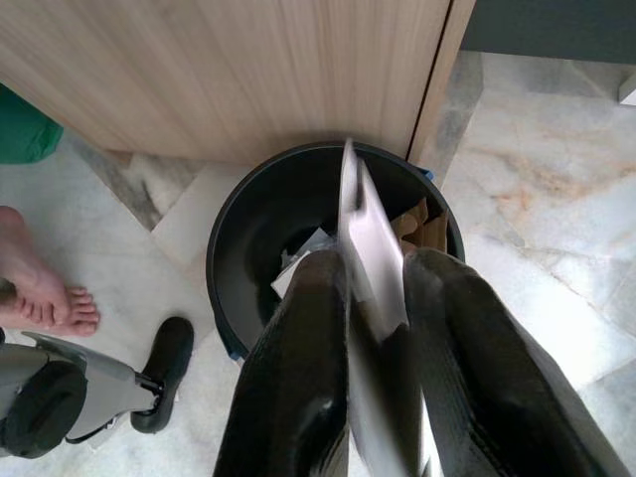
What's the straight distance from point (255, 186) over to point (106, 394)?
(A) 15.3 centimeters
(B) 30.4 centimeters
B
From the camera, how far is point (569, 100)?
(A) 75.0 centimeters
(B) 138.1 centimeters
A
For my depth test, please say which of point (420, 197) and point (179, 258) is the farther object.
(A) point (179, 258)
(B) point (420, 197)
A
Checking: how far is point (106, 394) from my camera right now?
(A) 15.9 centimeters
(B) 27.4 centimeters
(C) 47.5 centimeters
(D) 82.1 centimeters
C
